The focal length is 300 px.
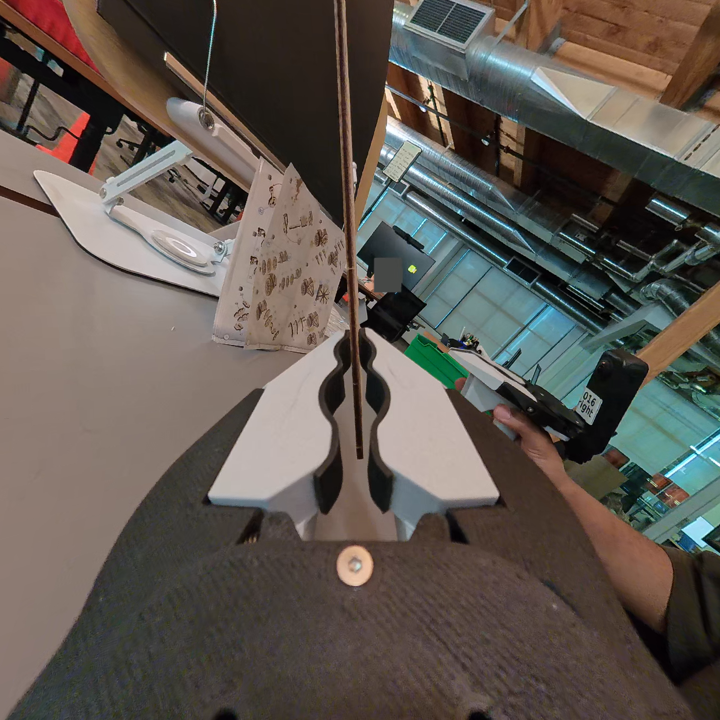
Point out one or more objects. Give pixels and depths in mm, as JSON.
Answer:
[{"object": "grey table", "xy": [97, 370], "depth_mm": 166}, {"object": "thin wooden sheet", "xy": [348, 233], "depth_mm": 106}]

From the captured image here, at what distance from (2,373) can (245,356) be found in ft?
0.532

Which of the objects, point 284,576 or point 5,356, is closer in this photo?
point 284,576

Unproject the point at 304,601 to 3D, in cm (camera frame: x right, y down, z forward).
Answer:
(-0.8, 3.7, 4.6)

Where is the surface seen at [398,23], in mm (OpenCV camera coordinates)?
(336, -2975, 2668)

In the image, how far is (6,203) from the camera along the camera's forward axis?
8.93 inches

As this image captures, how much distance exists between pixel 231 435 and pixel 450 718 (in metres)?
0.065

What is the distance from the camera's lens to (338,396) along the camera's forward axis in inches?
4.12

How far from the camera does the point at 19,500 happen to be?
0.343 ft

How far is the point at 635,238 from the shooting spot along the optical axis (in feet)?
12.237

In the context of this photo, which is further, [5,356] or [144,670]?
[5,356]

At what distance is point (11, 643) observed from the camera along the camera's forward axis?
0.081 m

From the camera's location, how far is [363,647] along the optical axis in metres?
0.042

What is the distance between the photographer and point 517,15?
2285 mm

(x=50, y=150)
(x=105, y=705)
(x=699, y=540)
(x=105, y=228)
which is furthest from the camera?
(x=699, y=540)

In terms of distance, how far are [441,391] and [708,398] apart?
6.757m

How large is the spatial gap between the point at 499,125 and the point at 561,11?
1.647m

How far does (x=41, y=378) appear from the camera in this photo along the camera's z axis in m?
0.142
